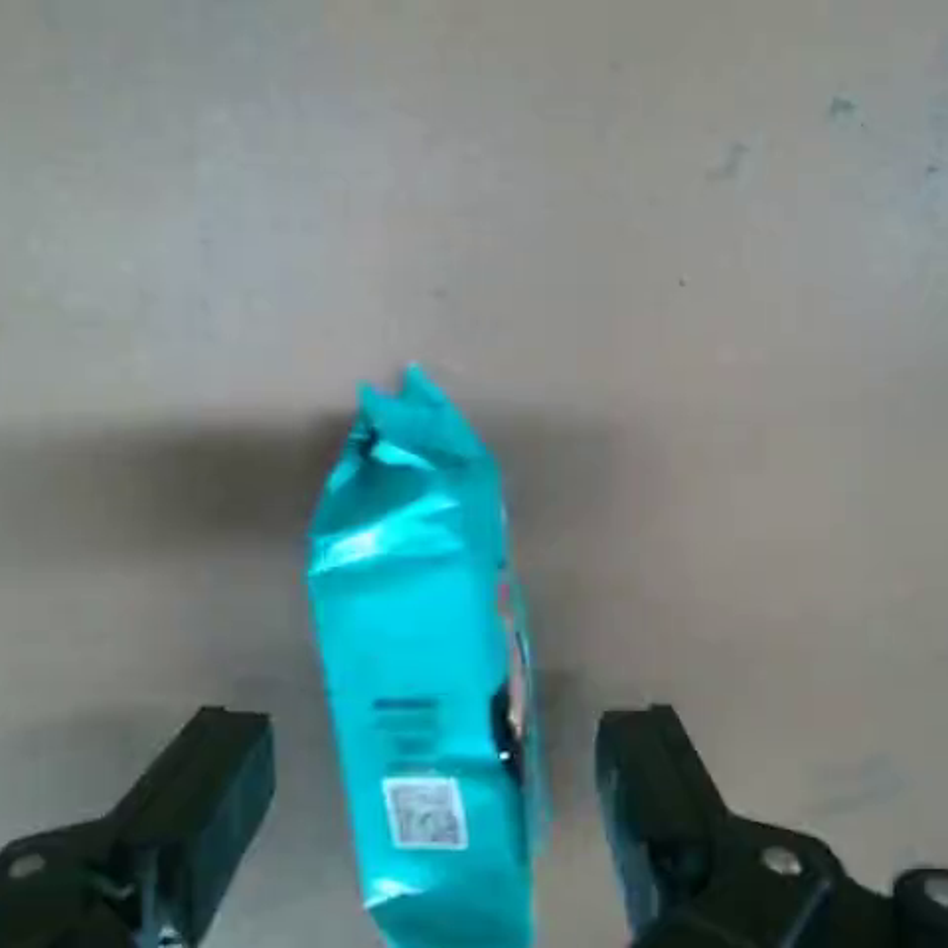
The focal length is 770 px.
To fit around the code seen at [425, 810], the fingers should spread 15 mm.
In this image, the depth of the code seen at [425, 810] is roughly 147 mm.
